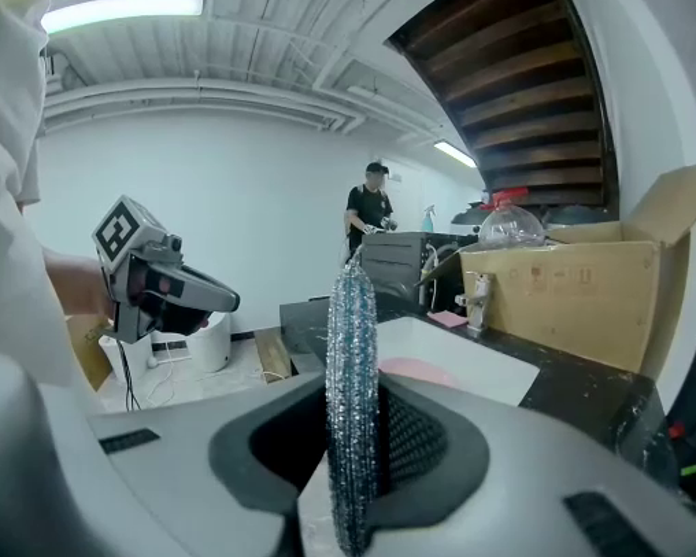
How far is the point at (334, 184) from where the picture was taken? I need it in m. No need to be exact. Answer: 2.46
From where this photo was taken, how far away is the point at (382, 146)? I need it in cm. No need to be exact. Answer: 267
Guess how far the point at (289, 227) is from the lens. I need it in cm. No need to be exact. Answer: 229
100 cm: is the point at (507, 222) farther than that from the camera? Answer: No
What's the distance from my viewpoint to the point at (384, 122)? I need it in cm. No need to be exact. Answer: 240
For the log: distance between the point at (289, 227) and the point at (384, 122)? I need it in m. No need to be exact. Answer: 1.92
